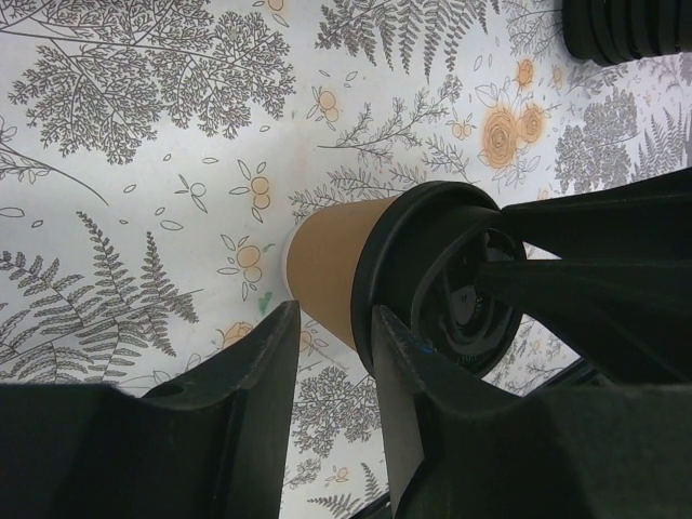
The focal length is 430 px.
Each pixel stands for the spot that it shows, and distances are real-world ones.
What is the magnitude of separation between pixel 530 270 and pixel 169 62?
171 millimetres

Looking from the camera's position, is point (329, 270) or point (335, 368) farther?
point (335, 368)

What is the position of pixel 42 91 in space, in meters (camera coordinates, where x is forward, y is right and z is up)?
(0.161, -0.114, 0.066)

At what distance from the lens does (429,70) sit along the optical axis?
0.878ft

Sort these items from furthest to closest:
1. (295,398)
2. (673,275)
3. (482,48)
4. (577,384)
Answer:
(577,384), (482,48), (295,398), (673,275)

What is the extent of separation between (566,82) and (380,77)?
20.2 cm

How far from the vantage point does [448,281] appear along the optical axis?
0.153 meters

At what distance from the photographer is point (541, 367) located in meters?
0.401

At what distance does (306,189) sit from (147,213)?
3.24 inches

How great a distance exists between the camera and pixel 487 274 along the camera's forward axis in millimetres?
156

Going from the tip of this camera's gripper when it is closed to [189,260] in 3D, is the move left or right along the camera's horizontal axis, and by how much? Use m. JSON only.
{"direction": "left", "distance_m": 0.069}

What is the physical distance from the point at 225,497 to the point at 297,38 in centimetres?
21.5

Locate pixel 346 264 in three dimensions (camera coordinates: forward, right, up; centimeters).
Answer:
(16.4, 0.3, 0.0)

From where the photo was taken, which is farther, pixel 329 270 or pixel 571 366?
pixel 571 366

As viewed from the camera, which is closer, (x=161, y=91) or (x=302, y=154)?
(x=161, y=91)

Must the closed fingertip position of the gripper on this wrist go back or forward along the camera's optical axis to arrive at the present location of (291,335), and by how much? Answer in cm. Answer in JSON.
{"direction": "back", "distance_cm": 3.0}

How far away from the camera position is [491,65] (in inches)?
11.76

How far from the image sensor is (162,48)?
7.17 inches

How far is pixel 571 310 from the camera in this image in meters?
0.144

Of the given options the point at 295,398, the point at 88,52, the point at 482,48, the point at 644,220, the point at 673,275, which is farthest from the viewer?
the point at 482,48

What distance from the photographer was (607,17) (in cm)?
30.5

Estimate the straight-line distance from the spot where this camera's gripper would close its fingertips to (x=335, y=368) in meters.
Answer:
0.122

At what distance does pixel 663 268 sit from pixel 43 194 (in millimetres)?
217

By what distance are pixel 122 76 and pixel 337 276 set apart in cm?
12.3

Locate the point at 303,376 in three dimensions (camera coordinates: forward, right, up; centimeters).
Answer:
(25.0, -2.0, -6.7)

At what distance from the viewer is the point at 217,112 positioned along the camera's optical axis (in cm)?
19.9

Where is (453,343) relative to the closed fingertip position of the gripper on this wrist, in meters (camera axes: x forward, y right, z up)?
(0.014, 0.046, -0.013)
